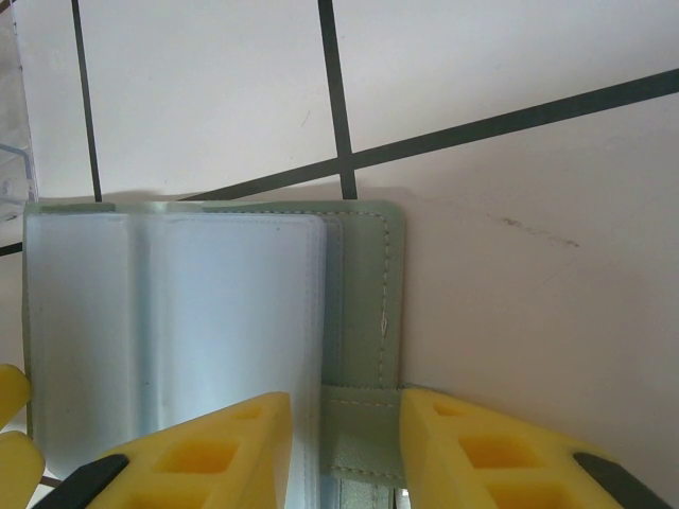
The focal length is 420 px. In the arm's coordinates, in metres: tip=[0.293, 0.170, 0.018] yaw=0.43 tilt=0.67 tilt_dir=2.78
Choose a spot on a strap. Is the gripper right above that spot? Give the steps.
Strap: pixel (361, 440)
Spot straight below the gripper: (355, 408)
Gap right in the picture ≈ 0.001 m
Gap up in the picture ≈ -0.008 m
Picture right, in the arm's axes = (cos(yaw), sin(yaw)) = (cos(0.43), sin(0.43)) = (0.909, 0.417)
Picture up, in the arm's axes = (-sin(yaw), cos(yaw)) = (-0.417, 0.909)
Move = gap right × picture right + gap up × picture up = 0.001 × (0.909, 0.417) + (-0.008) × (-0.417, 0.909) = (0.004, -0.007) m
Goal = tip + move = (0.293, 0.170) + (0.004, -0.007) = (0.297, 0.163) m
Distance to move = √(0.004² + (-0.007)²) = 0.008 m
Lined up (within 0.02 m)? 0.008 < 0.02, so yes
